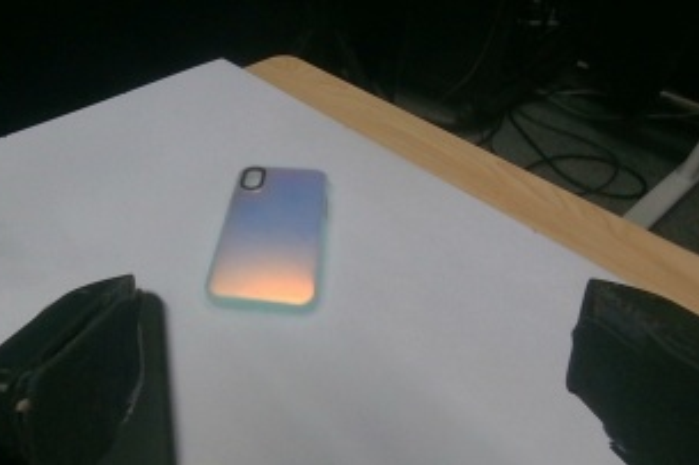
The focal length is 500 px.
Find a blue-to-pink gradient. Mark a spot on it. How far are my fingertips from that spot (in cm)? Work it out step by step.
Where the fingertips would meet: at (343, 302), depth ≈ 11.2 cm
Blue-to-pink gradient: at (269, 234), depth ≈ 36.6 cm
Ahead = object depth - fingertip depth = 36.6 - 11.2 = 25.4 cm
Right of the fingertips ≈ -3.4 cm
Down from the fingertips ≈ -3.5 cm
Total distance = sqrt(ahead^2 + right^2 + down^2) = sqrt(25.4^2 + (-3.4)^2 + (-3.5)^2) = 25.9 cm
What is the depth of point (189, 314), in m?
0.32
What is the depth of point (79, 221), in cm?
38.1
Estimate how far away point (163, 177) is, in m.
0.42
